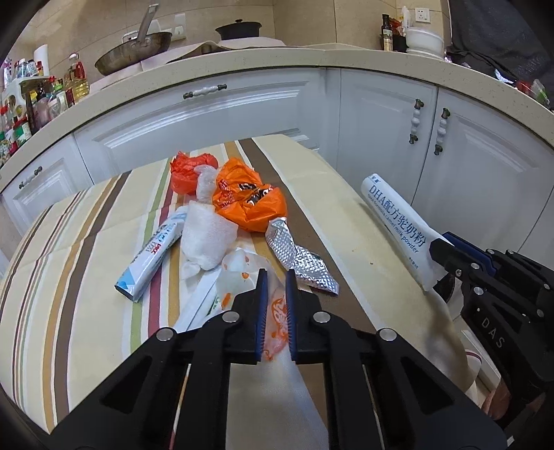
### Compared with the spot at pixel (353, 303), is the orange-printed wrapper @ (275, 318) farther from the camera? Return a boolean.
false

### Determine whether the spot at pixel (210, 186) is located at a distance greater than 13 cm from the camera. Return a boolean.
true

